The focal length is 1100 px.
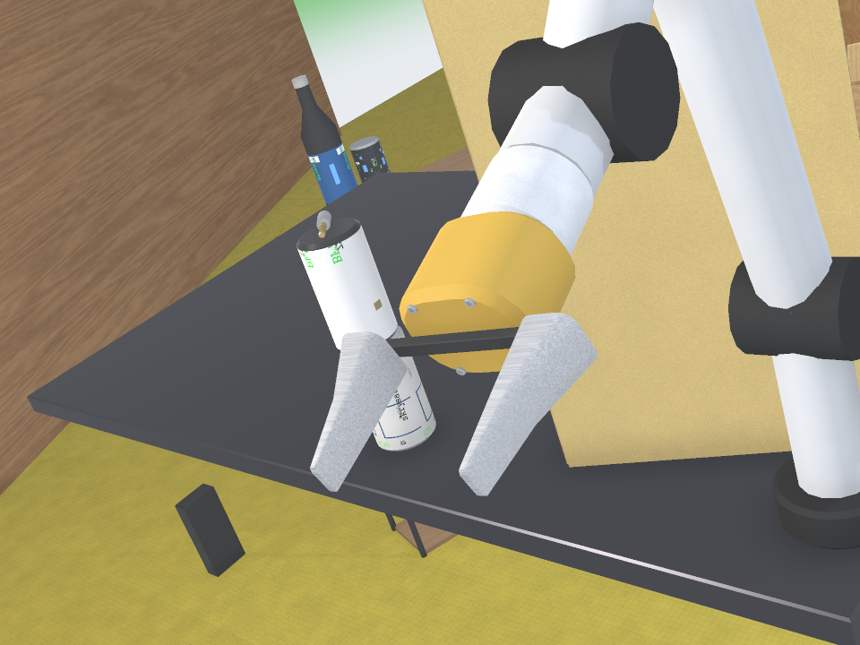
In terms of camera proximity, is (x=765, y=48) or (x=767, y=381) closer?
(x=765, y=48)

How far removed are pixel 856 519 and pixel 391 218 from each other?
1.132 meters

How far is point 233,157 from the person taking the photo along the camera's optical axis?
5150 millimetres

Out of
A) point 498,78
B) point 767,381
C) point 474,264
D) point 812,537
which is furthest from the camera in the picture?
point 767,381

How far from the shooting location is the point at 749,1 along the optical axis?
638 mm

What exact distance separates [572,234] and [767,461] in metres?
0.486

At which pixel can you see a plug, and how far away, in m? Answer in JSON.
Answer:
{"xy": [323, 222], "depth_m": 1.065}

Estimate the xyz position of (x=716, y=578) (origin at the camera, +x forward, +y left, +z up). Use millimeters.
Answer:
(835, -217, -194)

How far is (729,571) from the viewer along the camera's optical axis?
836mm

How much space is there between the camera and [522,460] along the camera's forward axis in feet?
3.481

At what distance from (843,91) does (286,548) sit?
2.172 m

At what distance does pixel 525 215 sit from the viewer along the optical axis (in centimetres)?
51.5

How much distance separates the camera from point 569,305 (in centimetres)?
93.9

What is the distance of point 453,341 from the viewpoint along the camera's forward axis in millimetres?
507

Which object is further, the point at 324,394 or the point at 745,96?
the point at 324,394

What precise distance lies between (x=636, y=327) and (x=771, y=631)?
4.208 feet

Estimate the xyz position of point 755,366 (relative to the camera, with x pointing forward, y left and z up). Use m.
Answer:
(0.913, -0.269, -0.037)

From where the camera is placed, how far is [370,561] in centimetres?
257.0
